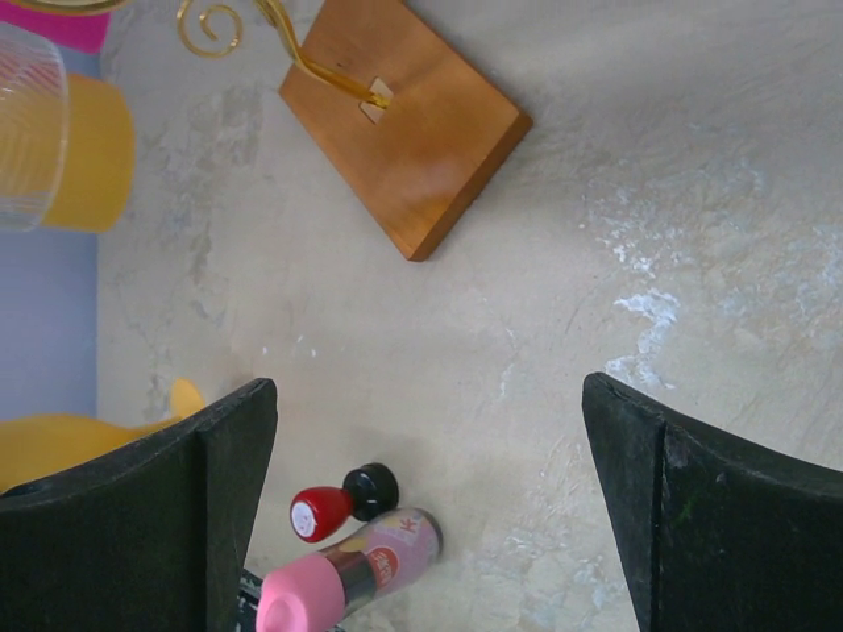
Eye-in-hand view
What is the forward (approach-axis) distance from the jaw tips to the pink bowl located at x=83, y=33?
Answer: 24.9 cm
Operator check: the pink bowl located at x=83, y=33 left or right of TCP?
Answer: left
